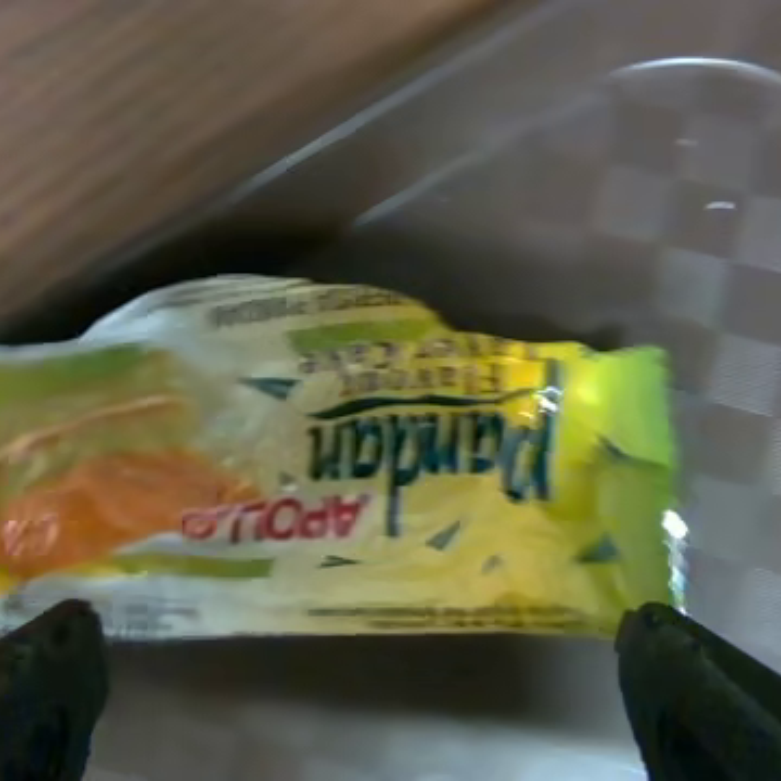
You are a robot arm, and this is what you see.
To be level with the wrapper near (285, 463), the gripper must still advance 0.018 meters.
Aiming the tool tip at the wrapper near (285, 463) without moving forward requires 0.011 meters to the left and 0.017 meters up.
